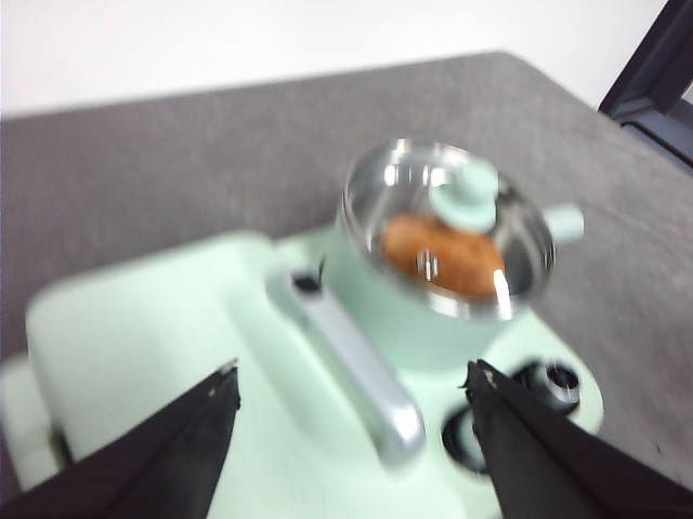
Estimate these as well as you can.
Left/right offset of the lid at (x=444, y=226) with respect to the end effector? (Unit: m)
Something like 0.059 m to the right.
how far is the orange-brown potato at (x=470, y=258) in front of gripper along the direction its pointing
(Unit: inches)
7.9 in.
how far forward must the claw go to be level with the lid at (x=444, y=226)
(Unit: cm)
About 20.9 cm.
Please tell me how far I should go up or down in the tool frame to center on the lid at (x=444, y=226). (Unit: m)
For the arm to point straight at the lid at (x=444, y=226), its up/down shift in the gripper's frame is 0.023 m down.
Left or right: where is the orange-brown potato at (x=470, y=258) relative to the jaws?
The orange-brown potato at (x=470, y=258)? right.
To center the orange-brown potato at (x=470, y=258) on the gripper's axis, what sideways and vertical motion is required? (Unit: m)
Move 0.076 m to the right and 0.042 m down.
